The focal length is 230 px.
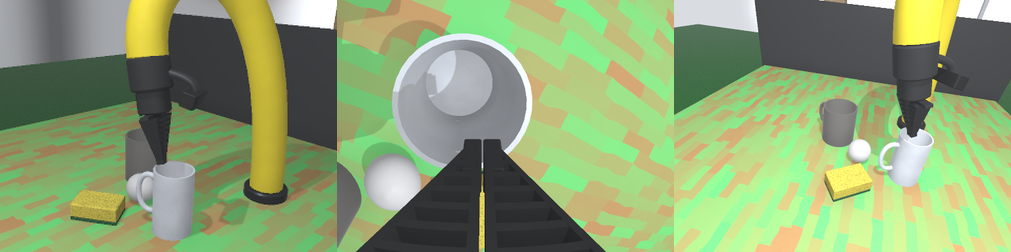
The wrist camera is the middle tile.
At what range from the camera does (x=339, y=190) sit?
18.7 cm

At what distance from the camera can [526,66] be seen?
22.8cm

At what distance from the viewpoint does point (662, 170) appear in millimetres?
318

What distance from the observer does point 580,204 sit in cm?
29.4

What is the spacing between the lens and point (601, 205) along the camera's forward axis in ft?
0.999

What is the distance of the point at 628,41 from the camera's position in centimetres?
24.4

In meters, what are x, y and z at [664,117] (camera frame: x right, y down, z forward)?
(0.233, -0.010, 0.289)

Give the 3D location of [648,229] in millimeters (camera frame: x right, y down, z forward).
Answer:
(275, 195, 358)

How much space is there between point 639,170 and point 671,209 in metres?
0.172

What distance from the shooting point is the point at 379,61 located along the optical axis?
19.6 cm

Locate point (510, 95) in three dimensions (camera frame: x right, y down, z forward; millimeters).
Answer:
(3, -19, 151)

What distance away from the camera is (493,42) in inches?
4.15

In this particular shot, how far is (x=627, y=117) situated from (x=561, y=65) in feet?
0.380

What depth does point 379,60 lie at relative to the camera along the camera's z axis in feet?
0.643
